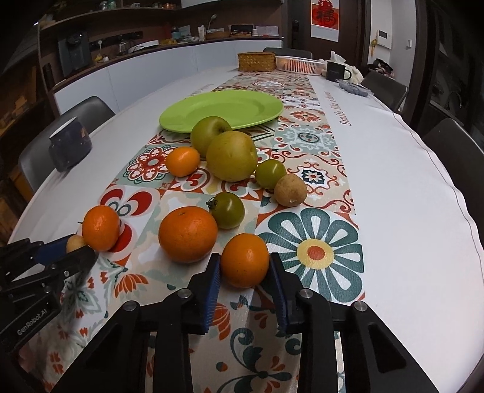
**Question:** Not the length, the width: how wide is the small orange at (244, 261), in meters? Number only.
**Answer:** 0.029

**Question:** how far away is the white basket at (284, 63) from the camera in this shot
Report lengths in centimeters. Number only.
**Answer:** 69.5

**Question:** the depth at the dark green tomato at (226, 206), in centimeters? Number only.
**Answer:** 13.7

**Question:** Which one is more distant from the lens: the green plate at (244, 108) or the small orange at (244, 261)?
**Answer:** green plate

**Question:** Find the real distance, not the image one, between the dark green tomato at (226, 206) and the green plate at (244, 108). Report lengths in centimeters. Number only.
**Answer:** 26.3

